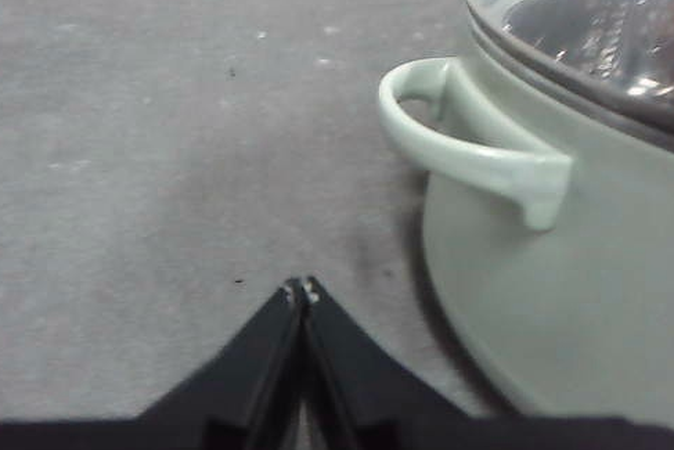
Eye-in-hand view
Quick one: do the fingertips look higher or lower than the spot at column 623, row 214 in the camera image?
The fingertips are lower in the camera image.
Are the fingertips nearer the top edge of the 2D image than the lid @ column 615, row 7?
No.
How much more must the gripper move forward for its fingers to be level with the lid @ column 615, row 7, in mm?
Projected onto the approach axis, the distance from the fingertips to the lid @ column 615, row 7 comes to 200mm.
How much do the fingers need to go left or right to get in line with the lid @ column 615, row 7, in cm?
The lateral shift required before the jaws line up with the lid @ column 615, row 7 is 14.7cm to the right.
